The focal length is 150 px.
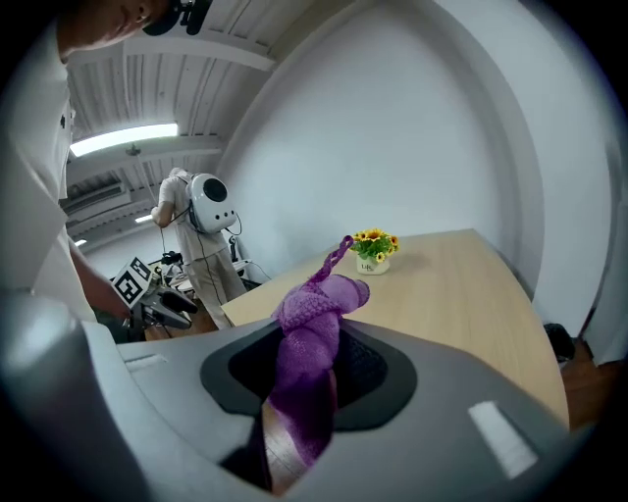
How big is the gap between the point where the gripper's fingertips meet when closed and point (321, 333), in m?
0.029

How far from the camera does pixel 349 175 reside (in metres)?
0.961

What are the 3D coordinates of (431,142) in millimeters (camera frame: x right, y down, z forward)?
(638, -568, 571)

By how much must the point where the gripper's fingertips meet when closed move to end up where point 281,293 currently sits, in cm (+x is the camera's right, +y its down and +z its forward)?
(-12.1, 13.3, 47.0)

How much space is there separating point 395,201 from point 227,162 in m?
2.599

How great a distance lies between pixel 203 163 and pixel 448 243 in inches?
155.21

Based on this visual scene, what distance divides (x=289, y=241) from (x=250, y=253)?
117.4 cm

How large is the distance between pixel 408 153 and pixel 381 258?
0.695m

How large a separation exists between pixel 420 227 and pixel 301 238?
3.430ft

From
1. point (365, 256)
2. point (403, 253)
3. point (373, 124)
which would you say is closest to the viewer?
point (365, 256)

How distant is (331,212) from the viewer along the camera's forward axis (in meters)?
1.167

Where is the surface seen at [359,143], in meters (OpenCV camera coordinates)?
(0.307, -0.687, 0.836)

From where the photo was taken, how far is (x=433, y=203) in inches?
26.74

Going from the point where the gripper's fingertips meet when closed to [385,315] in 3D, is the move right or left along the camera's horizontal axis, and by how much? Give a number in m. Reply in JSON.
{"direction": "right", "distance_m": 0.167}

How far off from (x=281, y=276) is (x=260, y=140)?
1594mm

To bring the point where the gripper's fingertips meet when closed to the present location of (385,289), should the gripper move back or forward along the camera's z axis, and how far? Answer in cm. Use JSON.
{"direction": "forward", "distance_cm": 28.8}

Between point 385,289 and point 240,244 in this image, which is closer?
point 385,289

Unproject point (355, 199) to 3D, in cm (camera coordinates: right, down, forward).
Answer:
(30.1, -34.1, 99.6)

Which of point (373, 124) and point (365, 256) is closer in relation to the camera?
point (365, 256)

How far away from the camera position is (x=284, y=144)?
4.087ft

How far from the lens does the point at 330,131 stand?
0.928 meters

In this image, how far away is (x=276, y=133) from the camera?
49.61 inches

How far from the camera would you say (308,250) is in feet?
4.856

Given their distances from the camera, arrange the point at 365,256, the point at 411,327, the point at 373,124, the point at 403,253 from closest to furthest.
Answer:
the point at 411,327 < the point at 365,256 < the point at 403,253 < the point at 373,124

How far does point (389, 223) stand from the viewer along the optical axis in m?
0.895

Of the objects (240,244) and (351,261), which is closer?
(351,261)

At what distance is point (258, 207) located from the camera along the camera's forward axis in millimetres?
1842
